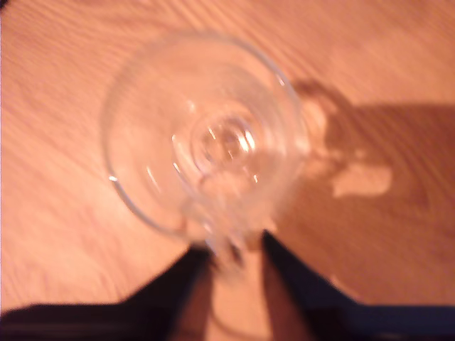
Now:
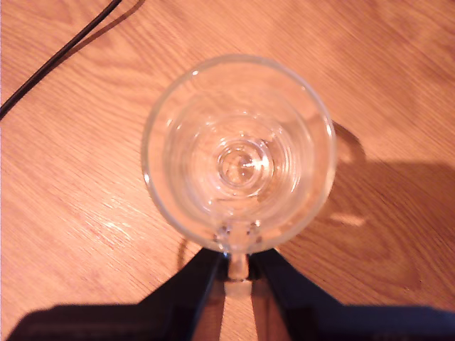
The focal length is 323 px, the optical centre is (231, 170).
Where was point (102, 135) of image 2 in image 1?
[77, 62]
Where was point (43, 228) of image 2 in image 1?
[30, 165]
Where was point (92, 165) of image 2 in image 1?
[71, 95]
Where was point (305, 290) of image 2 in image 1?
on the gripper
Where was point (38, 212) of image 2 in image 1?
[22, 148]
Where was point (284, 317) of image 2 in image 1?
on the gripper
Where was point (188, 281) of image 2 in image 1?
on the gripper
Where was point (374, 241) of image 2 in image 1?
[378, 155]
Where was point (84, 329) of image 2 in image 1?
on the gripper
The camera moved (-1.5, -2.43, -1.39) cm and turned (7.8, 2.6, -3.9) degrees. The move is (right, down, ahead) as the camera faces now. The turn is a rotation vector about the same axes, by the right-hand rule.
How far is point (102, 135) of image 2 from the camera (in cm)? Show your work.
Match in image 1: (77, 62)
Lens distortion: small
Without the rotation = (77, 62) rotated by (-7.8, -2.6, 3.9) degrees = (71, 97)
Shift in y = 97 − 135 = -38 px
Pixels from centre = 97 − 170 = -73 px
Depth = (focal length × move down − pixels from centre × move ahead) / shift = (323 × (-2.43) − (-73) × (-1.39)) / (-38) = (-784.89 − 101.47) / (-38) = -886.36 / (-38) = 23.3 cm
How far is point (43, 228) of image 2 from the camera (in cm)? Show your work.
Match in image 1: (30, 165)
Lens distortion: small
Without the rotation = (30, 165) rotated by (-7.8, -2.6, 3.9) degrees = (7, 195)
Shift in x = 7 − 43 = -36 px
Pixels from centre = 7 − 231 = -224 px
Depth = (focal length × move right − pixels from centre × move ahead) / shift = (323 × (-1.5) − (-224) × (-1.39)) / (-36) = (-484.5 − 311.36) / (-36) = -795.86 / (-36) = 22.1 cm
